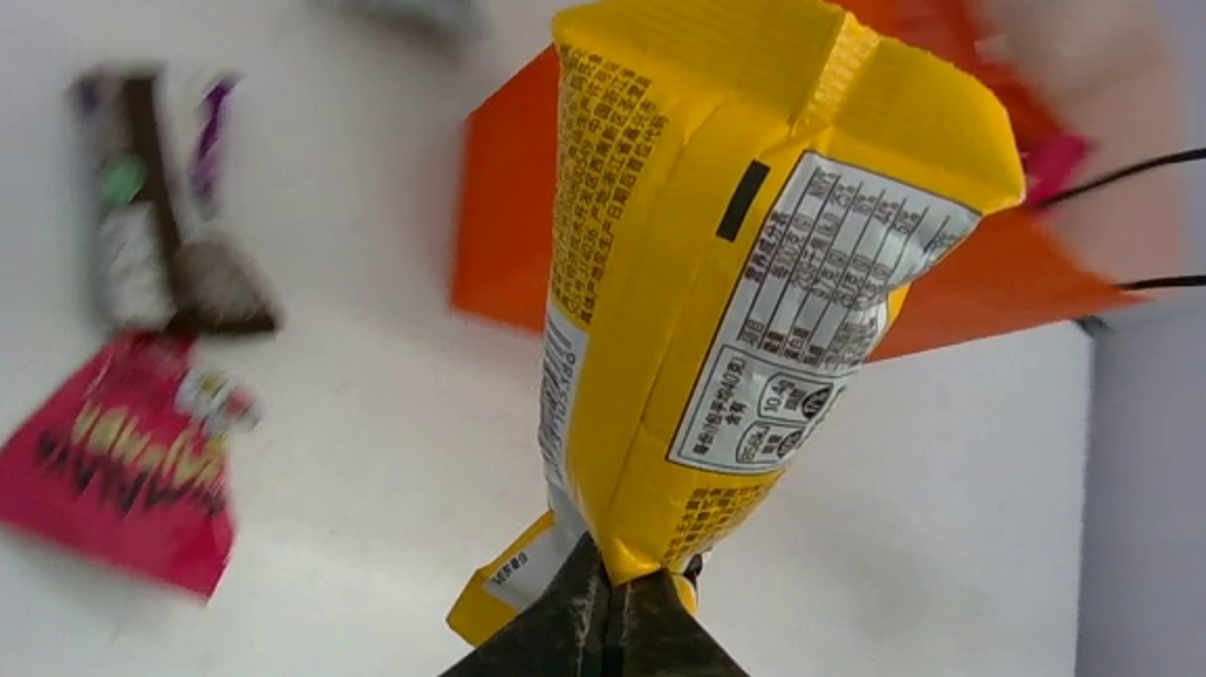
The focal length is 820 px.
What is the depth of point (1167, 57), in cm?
35.7
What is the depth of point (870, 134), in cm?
9.5
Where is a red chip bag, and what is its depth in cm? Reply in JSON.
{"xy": [113, 475], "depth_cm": 29.6}
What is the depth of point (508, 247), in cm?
37.9
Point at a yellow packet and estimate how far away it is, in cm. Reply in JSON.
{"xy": [774, 164], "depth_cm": 9.6}
